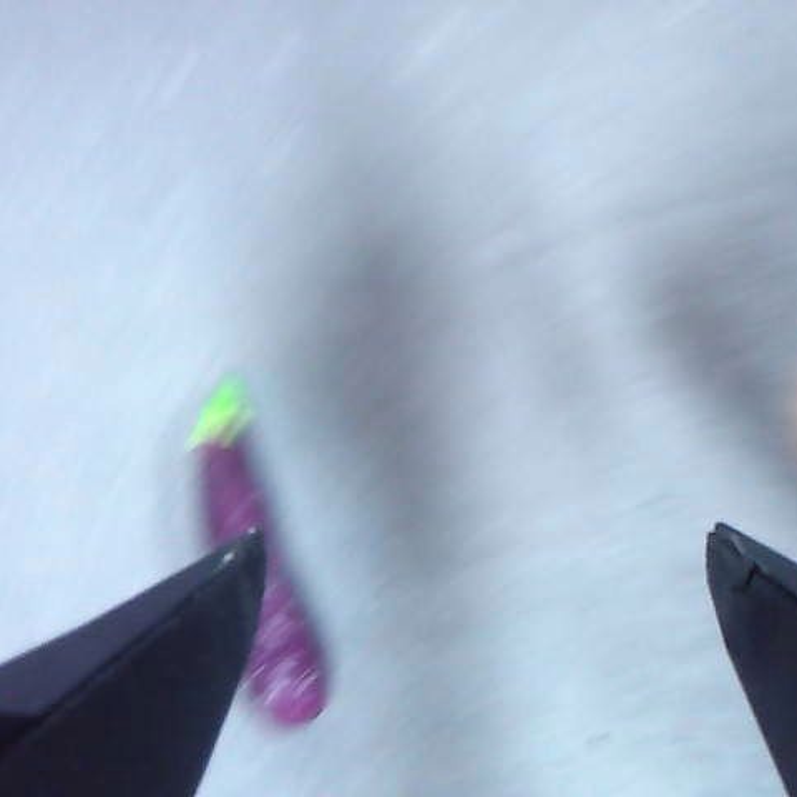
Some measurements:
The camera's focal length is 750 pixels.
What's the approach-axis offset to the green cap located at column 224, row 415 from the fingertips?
27.0 cm

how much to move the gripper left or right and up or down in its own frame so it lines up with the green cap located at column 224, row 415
left 14.5 cm, then down 8.2 cm

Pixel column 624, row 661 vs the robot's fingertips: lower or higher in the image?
lower

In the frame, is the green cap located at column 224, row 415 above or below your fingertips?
above

